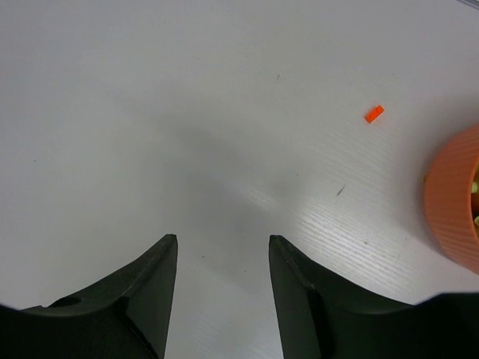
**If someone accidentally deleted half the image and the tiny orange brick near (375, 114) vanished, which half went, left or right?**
right

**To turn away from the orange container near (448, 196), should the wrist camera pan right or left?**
left

